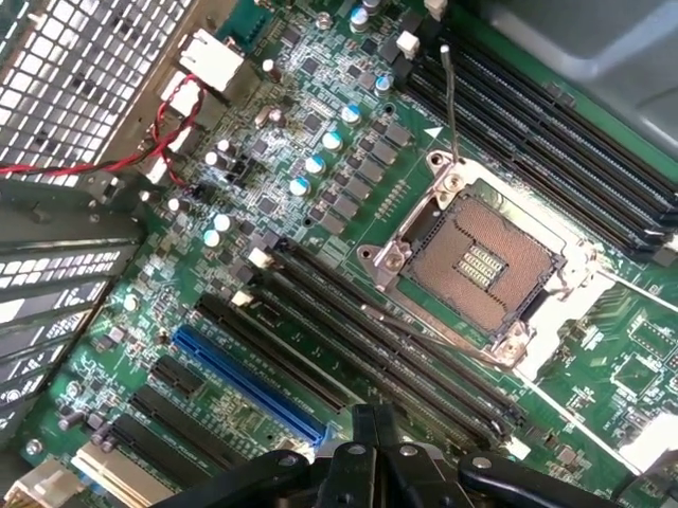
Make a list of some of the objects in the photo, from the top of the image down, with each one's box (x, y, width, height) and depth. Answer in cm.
1. green computer motherboard: [14, 0, 664, 496]; 20.0 cm
2. silver cylindrical capacitor: [350, 6, 19, 27]; 18.8 cm
3. black PCIe slot: [442, 29, 236, 175]; 18.7 cm
4. white plastic connector: [396, 31, 24, 29]; 17.7 cm
5. black PCIe slot: [420, 57, 256, 174]; 18.8 cm
6. silver cylindrical capacitor: [262, 58, 20, 26]; 18.9 cm
7. black PCIe slot: [408, 75, 246, 180]; 19.1 cm
8. silver cylindrical capacitor: [268, 108, 19, 20]; 19.1 cm
9. silver cylindrical capacitor: [204, 151, 26, 20]; 19.5 cm
10. black PCIe slot: [283, 264, 227, 175]; 20.2 cm
11. black PCIe slot: [255, 280, 223, 172]; 20.5 cm
12. black PCIe slot: [195, 293, 156, 119]; 20.2 cm
13. blue PCIe slot: [173, 325, 153, 119]; 20.5 cm
14. black RAM slot: [149, 355, 54, 42]; 20.7 cm
15. black PCIe slot: [129, 385, 116, 85]; 21.0 cm
16. silver cylindrical capacitor: [57, 411, 29, 21]; 21.2 cm
17. black PCIe slot: [111, 415, 99, 73]; 21.2 cm
18. white plastic connector: [72, 443, 102, 65]; 20.9 cm
19. white plastic connector: [4, 458, 81, 50]; 21.0 cm

